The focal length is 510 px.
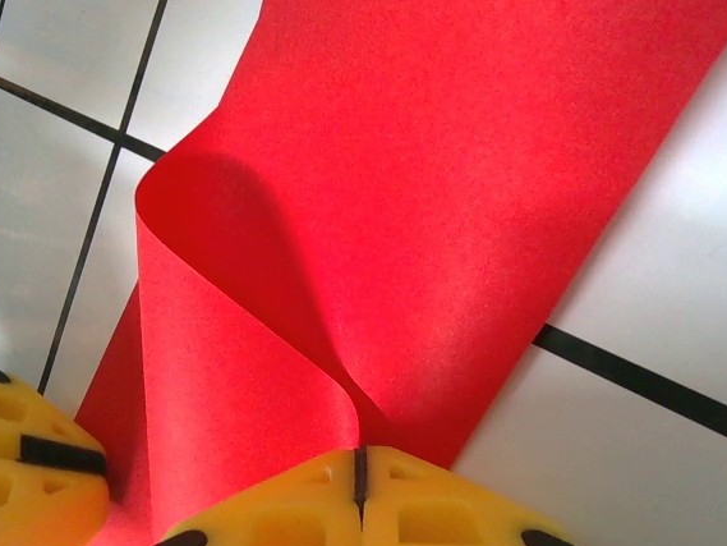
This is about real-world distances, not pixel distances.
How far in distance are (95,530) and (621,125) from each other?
0.143 m

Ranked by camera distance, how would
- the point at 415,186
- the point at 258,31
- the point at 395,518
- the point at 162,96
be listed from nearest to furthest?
the point at 395,518 → the point at 415,186 → the point at 258,31 → the point at 162,96

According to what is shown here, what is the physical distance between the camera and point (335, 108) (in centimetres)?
10.4

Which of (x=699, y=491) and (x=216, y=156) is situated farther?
(x=216, y=156)

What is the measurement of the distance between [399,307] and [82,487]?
0.089 m

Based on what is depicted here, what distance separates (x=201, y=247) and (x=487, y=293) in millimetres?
67

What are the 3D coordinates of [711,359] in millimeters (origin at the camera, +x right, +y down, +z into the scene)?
(49, 12, 71)

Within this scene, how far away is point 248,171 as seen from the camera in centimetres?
11.5

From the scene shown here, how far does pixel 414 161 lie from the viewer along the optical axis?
0.310ft

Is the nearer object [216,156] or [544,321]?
[544,321]

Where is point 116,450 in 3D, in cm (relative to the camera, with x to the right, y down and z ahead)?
(-6.7, 4.9, 13.4)

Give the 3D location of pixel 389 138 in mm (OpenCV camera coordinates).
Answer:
(5, -26, 98)

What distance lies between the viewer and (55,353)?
0.153 m

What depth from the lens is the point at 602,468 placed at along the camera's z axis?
0.250 ft

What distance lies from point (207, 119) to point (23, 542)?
101 millimetres

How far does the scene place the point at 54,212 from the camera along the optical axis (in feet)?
0.526

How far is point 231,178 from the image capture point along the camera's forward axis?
0.382 ft

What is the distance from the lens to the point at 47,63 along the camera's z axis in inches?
6.72

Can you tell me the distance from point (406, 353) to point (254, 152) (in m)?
0.057

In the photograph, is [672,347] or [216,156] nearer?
[672,347]

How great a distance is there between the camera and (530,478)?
3.19 inches

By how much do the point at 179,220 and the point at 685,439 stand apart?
108 mm

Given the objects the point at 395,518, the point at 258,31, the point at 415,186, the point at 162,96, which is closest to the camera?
the point at 395,518
